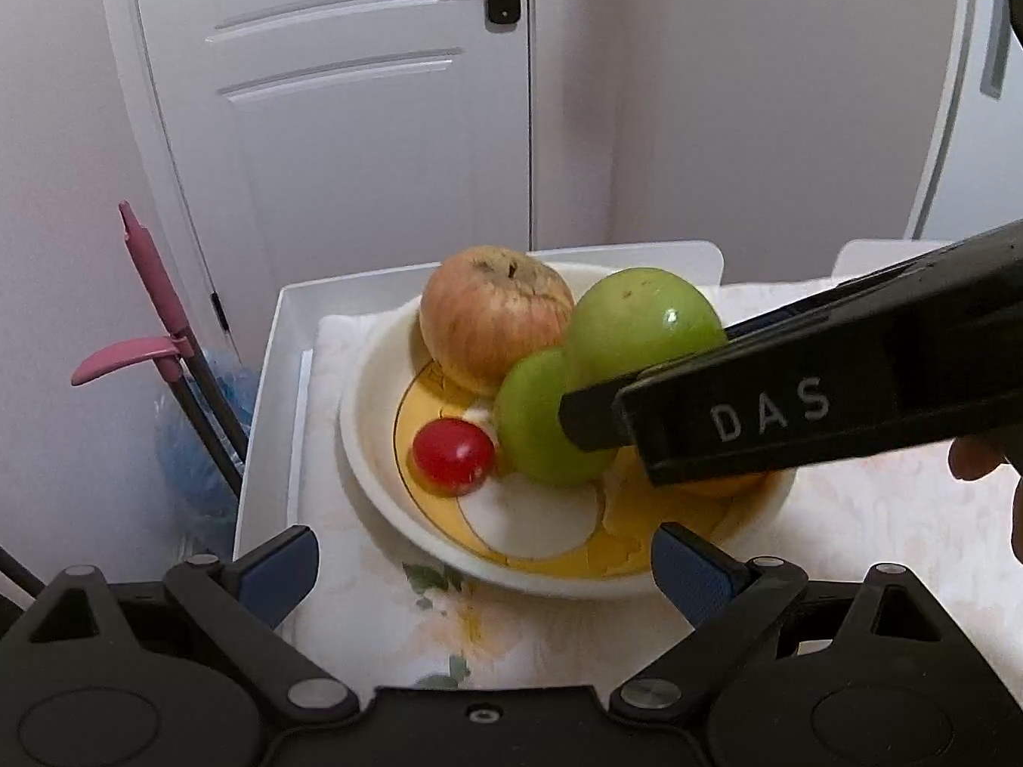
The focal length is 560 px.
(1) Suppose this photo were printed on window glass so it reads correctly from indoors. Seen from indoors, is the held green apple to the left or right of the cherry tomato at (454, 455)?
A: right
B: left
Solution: A
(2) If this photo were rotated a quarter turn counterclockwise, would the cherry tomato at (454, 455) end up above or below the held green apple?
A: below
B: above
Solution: A
